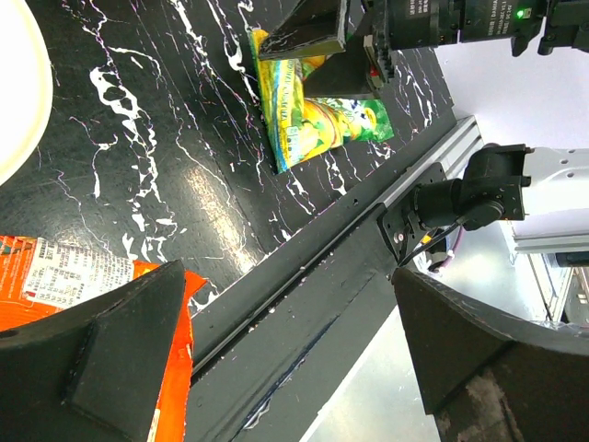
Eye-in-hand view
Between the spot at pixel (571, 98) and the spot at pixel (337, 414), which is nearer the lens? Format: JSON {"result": "spot at pixel (337, 414)"}
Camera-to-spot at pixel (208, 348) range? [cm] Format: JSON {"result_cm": 30.0}
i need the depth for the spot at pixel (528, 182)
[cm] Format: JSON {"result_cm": 38.1}
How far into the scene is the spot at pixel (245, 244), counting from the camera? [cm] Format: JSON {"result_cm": 33.3}
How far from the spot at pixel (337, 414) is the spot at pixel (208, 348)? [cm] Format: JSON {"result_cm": 16.9}
